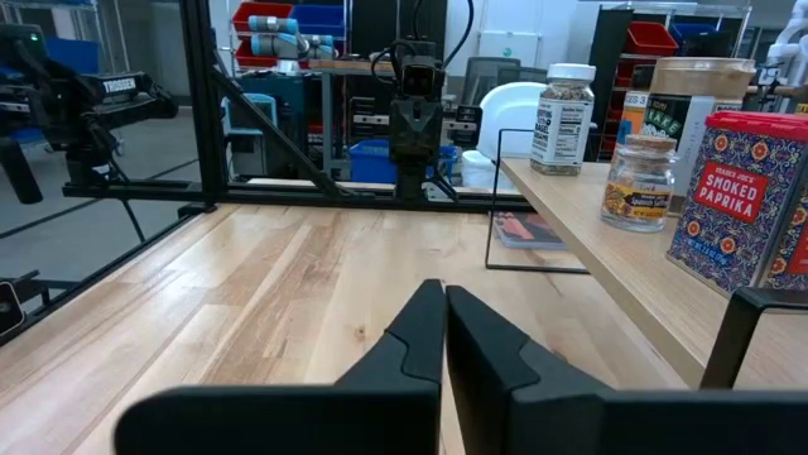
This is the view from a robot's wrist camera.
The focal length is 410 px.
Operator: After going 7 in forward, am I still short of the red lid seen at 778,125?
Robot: No.
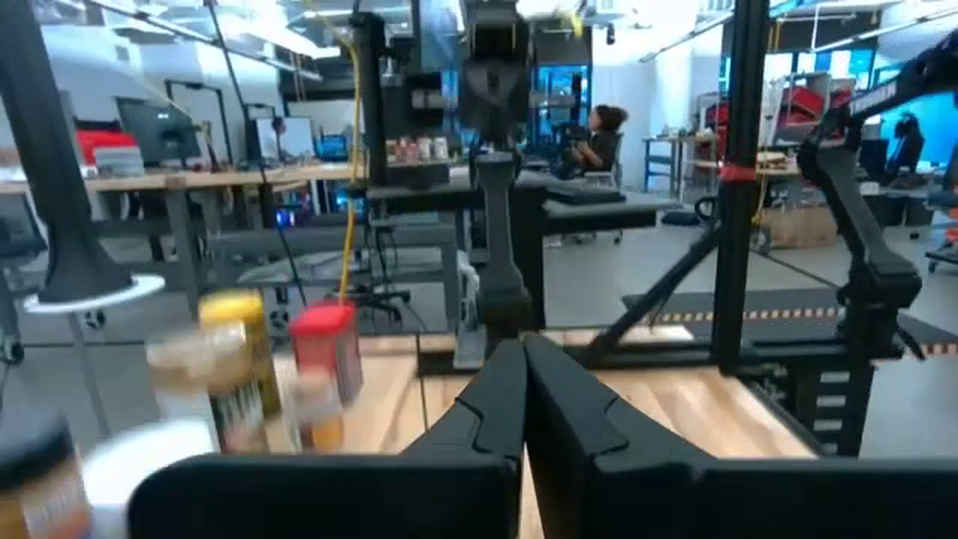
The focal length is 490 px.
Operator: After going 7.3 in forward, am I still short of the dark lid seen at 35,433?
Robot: No.
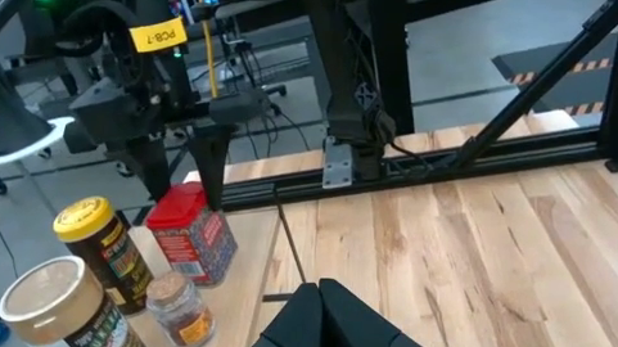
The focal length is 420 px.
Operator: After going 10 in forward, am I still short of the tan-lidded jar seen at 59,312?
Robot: No.
